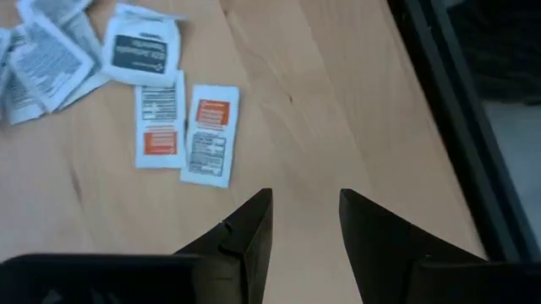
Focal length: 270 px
<question>do the fingertips undershoot the white printed sachet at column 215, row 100 when the gripper goes 0.04 m forward?</question>
<answer>yes</answer>
<question>Quick check: is the orange label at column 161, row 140 within 0.21 m of the fingertips on the gripper, as the crow flies?</question>
<answer>yes</answer>
<question>Looking at this shot, is the white printed sachet on the right side of the fingertips?</question>
<answer>no</answer>
<question>Which way in the image should the gripper move, vertically, to close in on the white printed sachet? Reply with up or down.</question>
<answer>up</answer>
